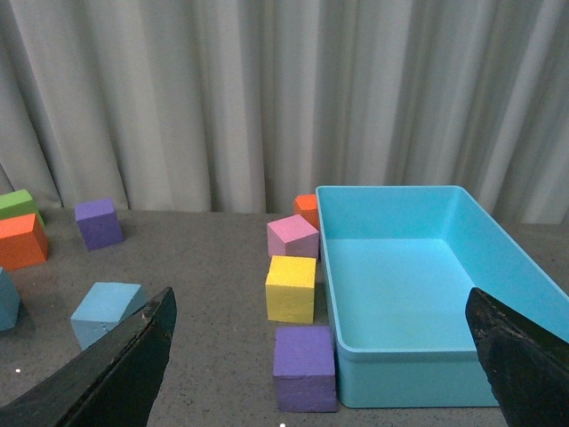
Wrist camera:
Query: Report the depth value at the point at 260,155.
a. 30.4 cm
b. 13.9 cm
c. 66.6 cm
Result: c
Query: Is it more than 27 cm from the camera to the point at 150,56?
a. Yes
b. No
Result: a
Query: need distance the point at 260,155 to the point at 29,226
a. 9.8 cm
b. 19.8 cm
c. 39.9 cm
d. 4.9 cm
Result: c
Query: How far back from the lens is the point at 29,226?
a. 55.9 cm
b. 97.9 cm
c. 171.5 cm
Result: a
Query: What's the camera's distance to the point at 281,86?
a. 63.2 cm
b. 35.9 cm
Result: a
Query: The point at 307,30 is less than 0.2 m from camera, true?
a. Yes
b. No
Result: b
